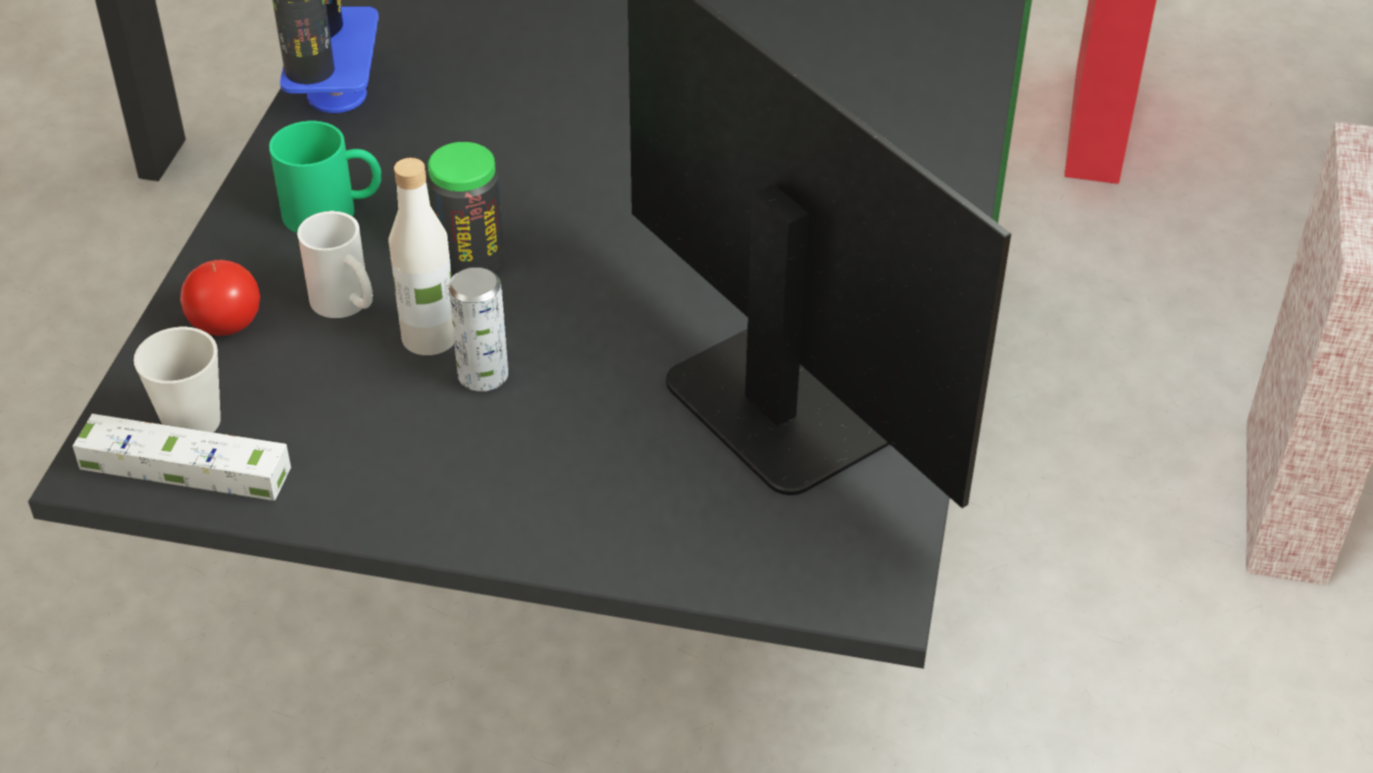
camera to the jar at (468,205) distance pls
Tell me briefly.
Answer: About 2.09m from the camera.
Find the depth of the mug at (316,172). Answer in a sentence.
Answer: The camera is 2.16m from the mug at (316,172).
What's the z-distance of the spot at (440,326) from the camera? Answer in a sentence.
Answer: The spot at (440,326) sits about 2.06m away.
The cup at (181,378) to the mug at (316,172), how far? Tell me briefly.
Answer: Somewhere around 0.30m.
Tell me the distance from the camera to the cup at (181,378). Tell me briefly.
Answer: Approximately 2.00m.
